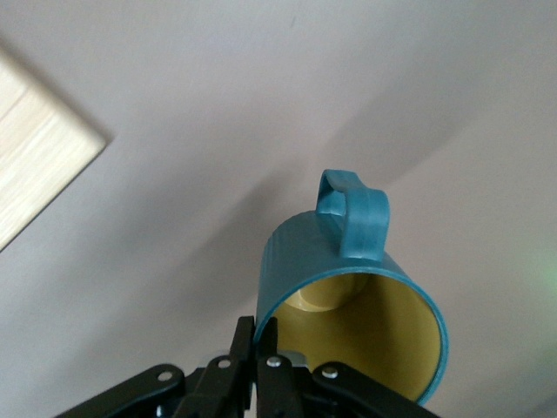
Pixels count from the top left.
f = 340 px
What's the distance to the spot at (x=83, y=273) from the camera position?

Along the camera's viewing axis, the spot at (x=83, y=273) is 13.0in out.

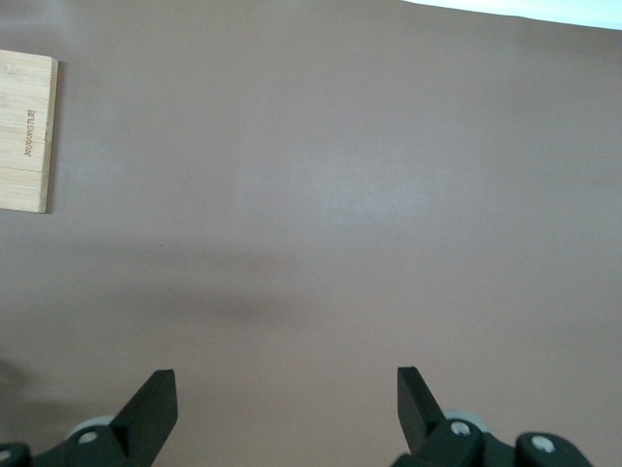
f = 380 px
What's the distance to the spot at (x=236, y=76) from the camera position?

Along the camera's viewing axis, the spot at (x=236, y=76) is 23.3in out.

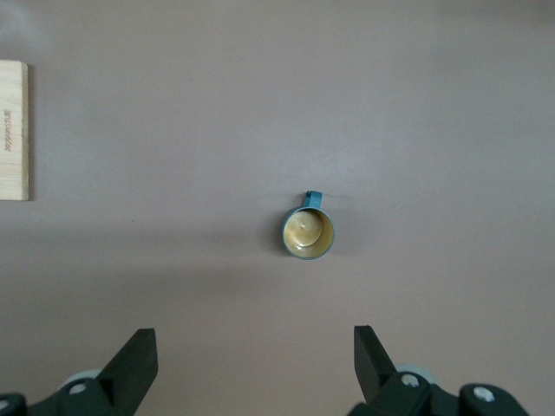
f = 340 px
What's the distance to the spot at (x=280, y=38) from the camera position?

Along the camera's viewing axis, the spot at (x=280, y=38) is 23.4in out.

